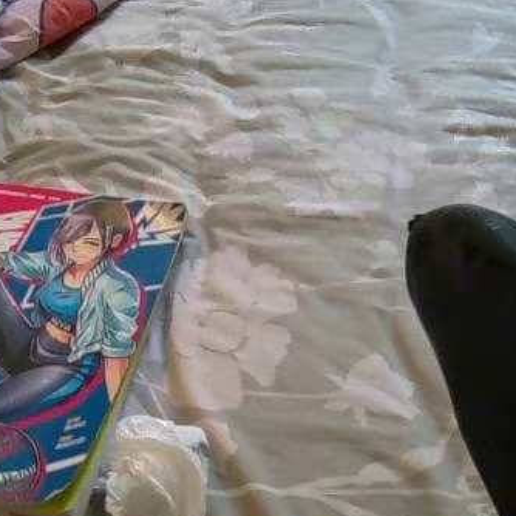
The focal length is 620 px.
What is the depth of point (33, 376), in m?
0.314
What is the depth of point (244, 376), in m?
0.326
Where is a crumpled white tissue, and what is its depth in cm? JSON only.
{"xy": [158, 495], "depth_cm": 28.0}
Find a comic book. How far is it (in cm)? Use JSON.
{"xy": [53, 349], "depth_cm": 32.3}
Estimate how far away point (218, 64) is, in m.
0.498
